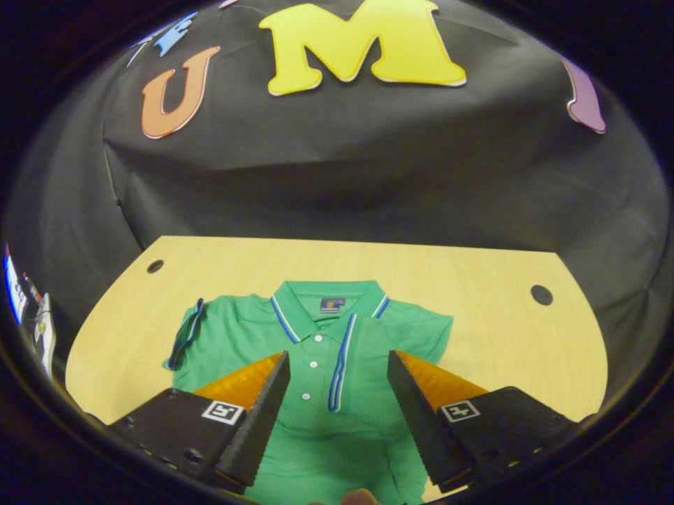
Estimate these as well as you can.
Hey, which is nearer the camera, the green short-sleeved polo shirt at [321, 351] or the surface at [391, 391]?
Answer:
the surface at [391, 391]
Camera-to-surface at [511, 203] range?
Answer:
32.7 centimetres
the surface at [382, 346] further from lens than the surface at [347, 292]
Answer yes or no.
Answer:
no
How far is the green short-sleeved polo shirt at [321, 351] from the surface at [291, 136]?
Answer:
39.6 centimetres
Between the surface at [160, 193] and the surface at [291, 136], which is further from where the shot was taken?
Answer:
the surface at [160, 193]
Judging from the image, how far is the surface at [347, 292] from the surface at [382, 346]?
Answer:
10.8 centimetres
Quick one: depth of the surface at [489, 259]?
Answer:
37.0 centimetres
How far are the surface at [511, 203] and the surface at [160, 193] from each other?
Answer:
90.8 centimetres
